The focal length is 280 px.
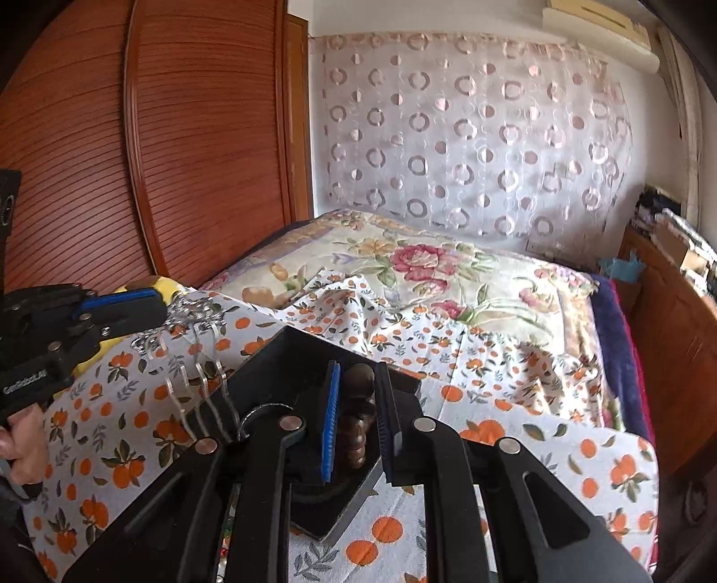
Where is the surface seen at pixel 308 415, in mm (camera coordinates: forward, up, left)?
(85, -38, 16)

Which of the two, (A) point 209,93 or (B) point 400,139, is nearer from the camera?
(A) point 209,93

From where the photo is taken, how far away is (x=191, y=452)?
2.41 inches

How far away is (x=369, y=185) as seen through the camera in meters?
2.011

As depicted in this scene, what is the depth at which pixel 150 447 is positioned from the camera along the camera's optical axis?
0.588 feet

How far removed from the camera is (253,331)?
0.319m

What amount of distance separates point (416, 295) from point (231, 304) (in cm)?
62.0

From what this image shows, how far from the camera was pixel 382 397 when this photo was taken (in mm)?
94

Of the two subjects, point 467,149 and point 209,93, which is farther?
point 467,149

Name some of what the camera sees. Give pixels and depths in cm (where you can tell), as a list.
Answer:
- dark beaded bracelet (356, 419)
- black jewelry box (287, 359): 24.4 cm
- orange-print cloth (560, 458): 16.4 cm

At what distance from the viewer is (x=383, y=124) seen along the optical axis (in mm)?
1694

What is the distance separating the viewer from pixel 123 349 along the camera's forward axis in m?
0.283

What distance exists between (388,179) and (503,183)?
846mm

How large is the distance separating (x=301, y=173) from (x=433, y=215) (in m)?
1.105

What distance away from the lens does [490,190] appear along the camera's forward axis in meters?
1.621

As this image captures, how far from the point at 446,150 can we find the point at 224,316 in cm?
182.4

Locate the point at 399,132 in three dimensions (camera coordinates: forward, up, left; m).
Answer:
(1.678, 1.201, -0.303)

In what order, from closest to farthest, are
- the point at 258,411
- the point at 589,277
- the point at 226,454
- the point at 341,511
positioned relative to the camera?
1. the point at 226,454
2. the point at 341,511
3. the point at 258,411
4. the point at 589,277
